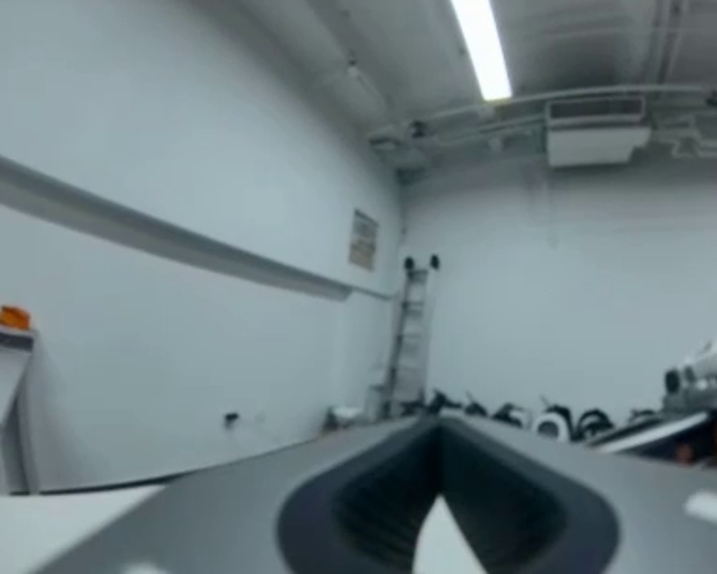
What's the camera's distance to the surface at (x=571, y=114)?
Roughly 179.1 cm.
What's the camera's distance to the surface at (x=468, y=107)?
Roughly 211.6 cm.
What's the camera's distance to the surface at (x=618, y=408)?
Roughly 181.2 cm.
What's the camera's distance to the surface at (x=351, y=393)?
Roughly 281.8 cm.
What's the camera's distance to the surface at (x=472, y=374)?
Roughly 275.1 cm.
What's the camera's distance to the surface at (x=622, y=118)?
Roughly 153.3 cm.
